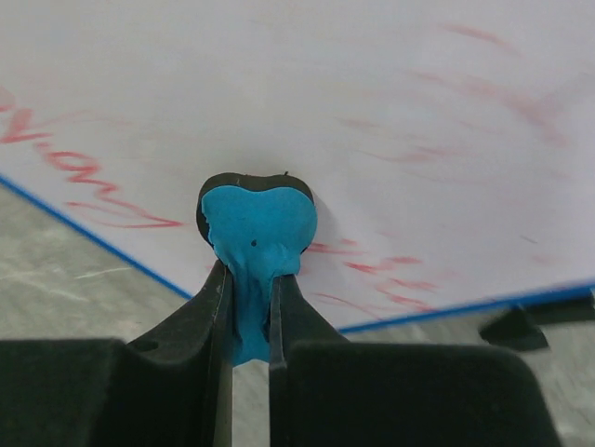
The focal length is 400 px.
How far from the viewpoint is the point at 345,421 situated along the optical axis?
3.2 cm

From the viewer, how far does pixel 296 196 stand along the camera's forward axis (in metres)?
0.125

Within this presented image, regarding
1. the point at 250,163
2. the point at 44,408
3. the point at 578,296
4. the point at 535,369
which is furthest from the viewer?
the point at 535,369

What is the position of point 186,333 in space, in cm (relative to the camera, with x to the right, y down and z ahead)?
(-2.3, 2.3, 8.3)

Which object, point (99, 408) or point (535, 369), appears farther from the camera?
point (535, 369)

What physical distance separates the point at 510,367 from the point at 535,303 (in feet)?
0.913

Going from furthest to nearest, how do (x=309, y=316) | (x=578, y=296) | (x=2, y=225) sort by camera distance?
(x=578, y=296) → (x=2, y=225) → (x=309, y=316)

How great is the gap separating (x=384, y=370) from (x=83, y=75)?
5.32 inches

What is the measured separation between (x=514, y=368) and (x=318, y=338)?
51 millimetres

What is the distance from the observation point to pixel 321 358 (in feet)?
0.114

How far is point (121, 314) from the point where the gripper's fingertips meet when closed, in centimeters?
13.1

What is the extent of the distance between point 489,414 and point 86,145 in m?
0.151

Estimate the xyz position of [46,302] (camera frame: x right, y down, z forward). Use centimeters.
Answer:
(-14.7, 4.6, 22.6)

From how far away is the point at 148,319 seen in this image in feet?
0.783

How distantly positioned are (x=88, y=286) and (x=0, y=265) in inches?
1.97

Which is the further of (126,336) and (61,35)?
(126,336)

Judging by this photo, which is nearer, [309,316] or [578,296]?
[309,316]

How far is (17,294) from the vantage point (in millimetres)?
223

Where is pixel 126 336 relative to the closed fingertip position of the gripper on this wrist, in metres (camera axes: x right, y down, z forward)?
(-0.088, 0.050, 0.089)

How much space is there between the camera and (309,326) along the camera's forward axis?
0.089 metres

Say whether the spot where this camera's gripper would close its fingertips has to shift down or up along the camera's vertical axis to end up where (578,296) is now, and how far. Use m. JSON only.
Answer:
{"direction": "down", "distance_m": 0.027}

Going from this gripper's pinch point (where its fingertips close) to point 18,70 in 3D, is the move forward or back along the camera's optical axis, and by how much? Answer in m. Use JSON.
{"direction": "back", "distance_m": 0.020}

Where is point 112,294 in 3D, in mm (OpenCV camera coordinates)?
(-111, 42, 233)

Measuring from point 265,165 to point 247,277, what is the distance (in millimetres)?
41

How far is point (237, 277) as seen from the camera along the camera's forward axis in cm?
12.5

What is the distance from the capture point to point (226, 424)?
4.00 inches

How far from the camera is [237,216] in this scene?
122 mm
